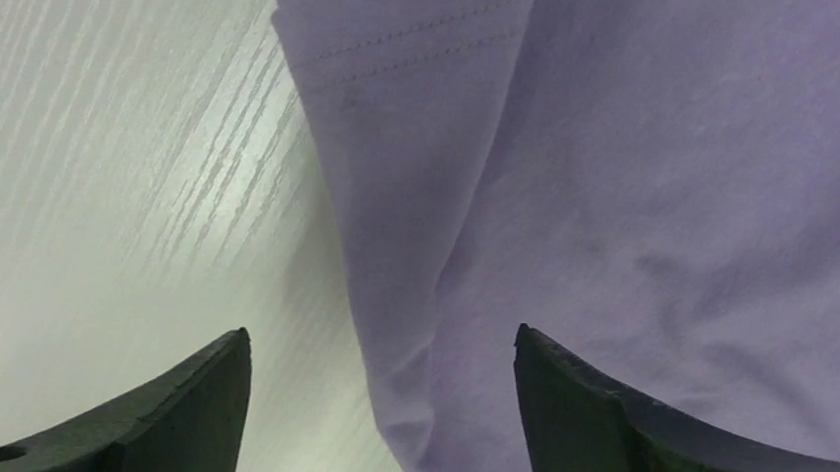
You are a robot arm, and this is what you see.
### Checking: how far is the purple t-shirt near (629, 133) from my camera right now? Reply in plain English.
From the lens, the purple t-shirt near (629, 133) is about 15.6 centimeters away.

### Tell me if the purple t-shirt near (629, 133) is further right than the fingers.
yep

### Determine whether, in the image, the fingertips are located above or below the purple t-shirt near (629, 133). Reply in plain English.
In the image, the fingertips are below the purple t-shirt near (629, 133).

